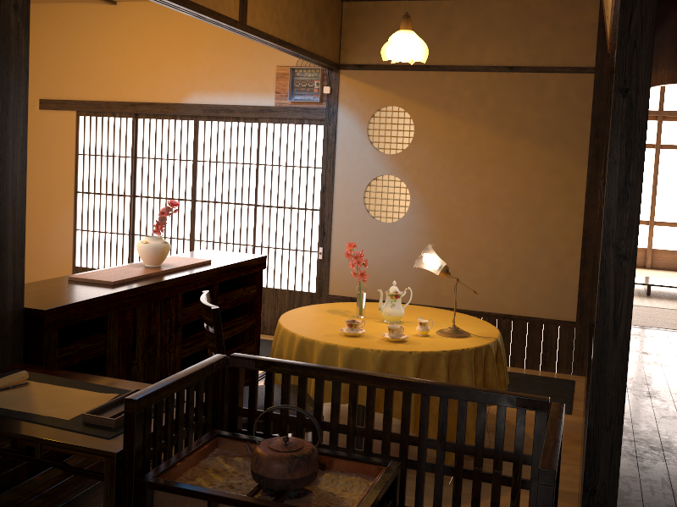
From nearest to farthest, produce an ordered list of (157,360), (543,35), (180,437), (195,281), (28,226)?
1. (180,437)
2. (157,360)
3. (195,281)
4. (543,35)
5. (28,226)

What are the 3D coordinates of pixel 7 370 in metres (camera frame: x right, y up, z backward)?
(-1.27, -0.45, -2.94)

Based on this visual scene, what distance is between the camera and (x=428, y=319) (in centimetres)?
466

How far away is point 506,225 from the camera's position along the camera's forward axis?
6.20 metres

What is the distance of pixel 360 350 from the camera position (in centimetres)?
388

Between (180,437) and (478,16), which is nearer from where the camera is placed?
(180,437)

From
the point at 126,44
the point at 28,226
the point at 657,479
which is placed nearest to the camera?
the point at 657,479

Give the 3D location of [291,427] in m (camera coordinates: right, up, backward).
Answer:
(-0.22, -0.81, -3.58)

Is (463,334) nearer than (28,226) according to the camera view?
Yes

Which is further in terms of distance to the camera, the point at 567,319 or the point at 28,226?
the point at 28,226

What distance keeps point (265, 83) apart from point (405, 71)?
1309 millimetres

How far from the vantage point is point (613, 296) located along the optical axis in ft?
7.51

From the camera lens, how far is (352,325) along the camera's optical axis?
412 centimetres

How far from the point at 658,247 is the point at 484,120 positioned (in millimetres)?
8813

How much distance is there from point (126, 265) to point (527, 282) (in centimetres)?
336

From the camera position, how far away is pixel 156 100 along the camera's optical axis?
716cm

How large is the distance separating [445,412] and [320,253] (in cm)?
433

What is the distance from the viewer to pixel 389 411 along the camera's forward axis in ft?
8.30

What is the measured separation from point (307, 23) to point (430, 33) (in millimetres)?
1132

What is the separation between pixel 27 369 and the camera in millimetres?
2966

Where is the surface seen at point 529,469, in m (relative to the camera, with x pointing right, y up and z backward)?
(1.05, -1.19, -4.19)

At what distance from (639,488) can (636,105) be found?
61.4 inches

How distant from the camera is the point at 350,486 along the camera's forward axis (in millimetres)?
2236
